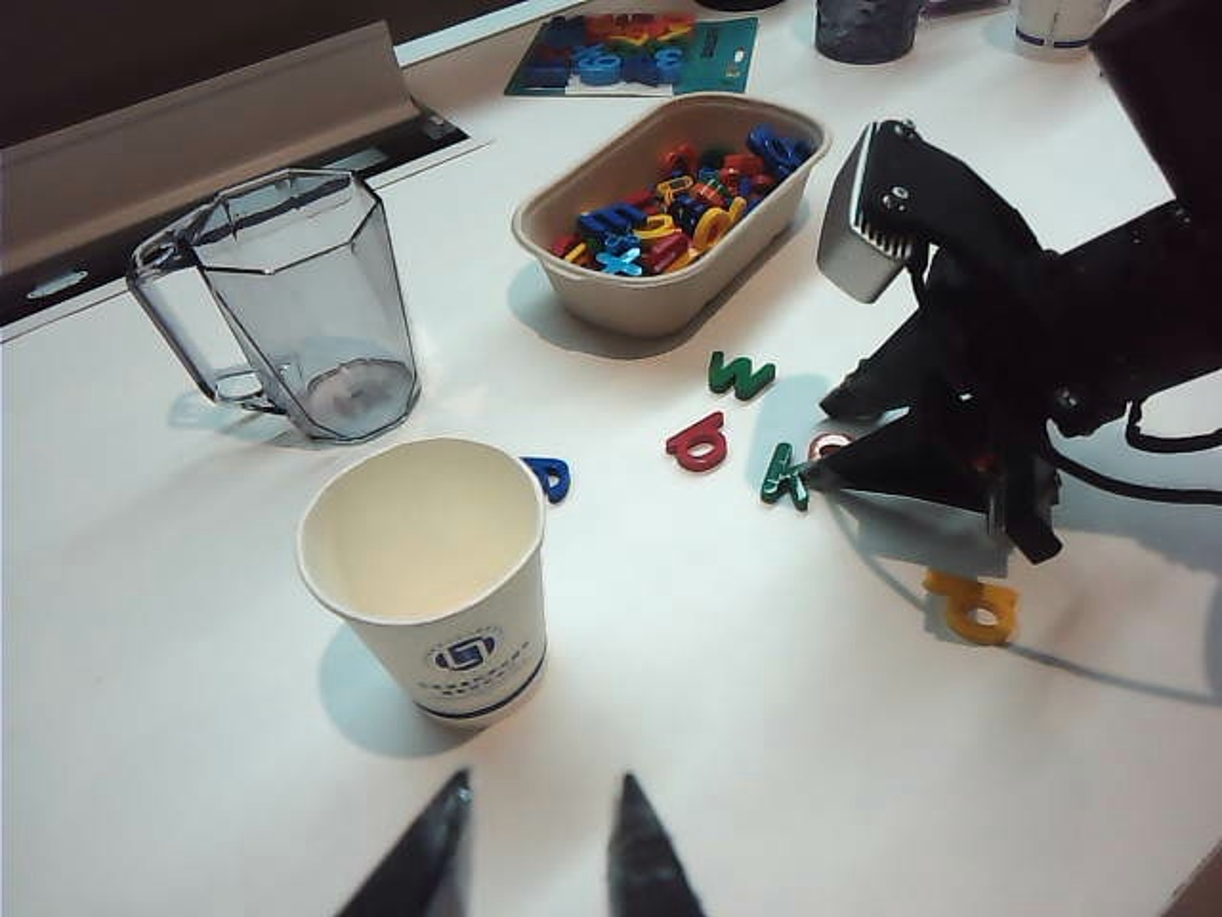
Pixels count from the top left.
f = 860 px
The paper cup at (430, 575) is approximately 10 centimetres in width.
